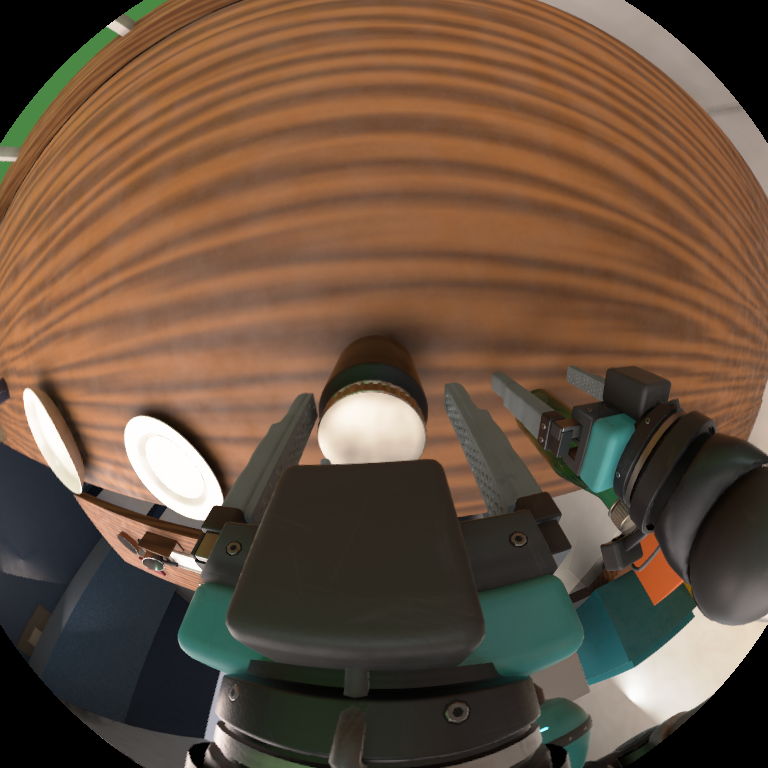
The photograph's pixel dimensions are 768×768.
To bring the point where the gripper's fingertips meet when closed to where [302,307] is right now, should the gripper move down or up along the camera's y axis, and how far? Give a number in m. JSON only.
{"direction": "up", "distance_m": 0.082}

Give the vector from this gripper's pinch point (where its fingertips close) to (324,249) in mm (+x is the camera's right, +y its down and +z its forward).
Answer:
(-51, -132, 54)

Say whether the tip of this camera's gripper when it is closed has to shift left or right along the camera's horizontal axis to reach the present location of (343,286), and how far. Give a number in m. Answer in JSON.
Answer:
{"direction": "left", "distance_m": 0.034}

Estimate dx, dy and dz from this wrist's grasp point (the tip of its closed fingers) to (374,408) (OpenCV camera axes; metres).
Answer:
(-0.002, 0.003, -0.020)

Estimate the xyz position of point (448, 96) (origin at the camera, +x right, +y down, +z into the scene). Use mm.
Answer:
(64, -286, 157)

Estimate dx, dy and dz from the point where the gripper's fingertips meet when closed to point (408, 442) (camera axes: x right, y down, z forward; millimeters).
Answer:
(17, 24, -11)

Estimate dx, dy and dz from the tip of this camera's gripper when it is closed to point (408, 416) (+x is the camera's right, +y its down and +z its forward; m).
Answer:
(0.016, 0.008, -0.018)

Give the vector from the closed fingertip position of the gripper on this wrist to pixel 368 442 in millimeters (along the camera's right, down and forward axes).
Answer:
(-6, 24, -12)

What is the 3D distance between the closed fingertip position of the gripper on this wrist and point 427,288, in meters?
0.127

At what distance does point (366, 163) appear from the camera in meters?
0.191

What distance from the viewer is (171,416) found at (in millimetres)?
287

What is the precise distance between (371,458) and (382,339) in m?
0.110

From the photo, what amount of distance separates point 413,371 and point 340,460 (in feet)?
0.263

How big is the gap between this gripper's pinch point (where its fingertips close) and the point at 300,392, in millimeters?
136

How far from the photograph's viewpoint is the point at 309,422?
5.98 inches

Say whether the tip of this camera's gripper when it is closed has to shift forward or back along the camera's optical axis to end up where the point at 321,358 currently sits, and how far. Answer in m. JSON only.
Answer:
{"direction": "forward", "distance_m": 0.093}

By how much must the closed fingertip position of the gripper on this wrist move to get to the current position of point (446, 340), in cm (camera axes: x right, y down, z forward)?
(6.3, -5.2, 8.8)

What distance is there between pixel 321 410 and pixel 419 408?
0.064 meters

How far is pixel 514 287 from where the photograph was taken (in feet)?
0.772

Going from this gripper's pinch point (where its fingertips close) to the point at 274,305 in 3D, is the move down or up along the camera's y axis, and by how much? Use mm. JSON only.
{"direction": "up", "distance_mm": 86}
